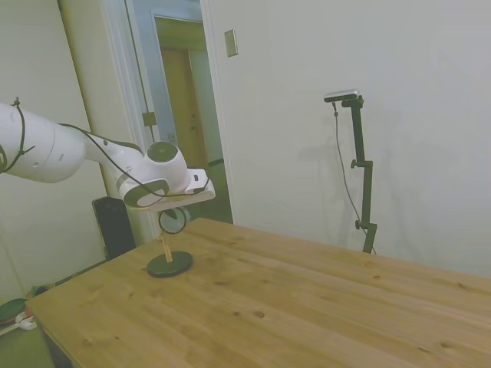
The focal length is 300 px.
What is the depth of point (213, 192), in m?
0.886
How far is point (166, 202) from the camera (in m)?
0.873
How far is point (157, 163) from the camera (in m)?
0.690
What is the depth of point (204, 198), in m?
0.904
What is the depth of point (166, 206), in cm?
89.1
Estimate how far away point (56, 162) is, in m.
0.504
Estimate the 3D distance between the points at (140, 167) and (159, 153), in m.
0.057
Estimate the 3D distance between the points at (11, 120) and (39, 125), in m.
0.041
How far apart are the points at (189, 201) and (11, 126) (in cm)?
50.6
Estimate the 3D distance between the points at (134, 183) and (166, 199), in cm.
17.3
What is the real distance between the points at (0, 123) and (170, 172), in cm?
33.9
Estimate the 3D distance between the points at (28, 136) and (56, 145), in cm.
4.3
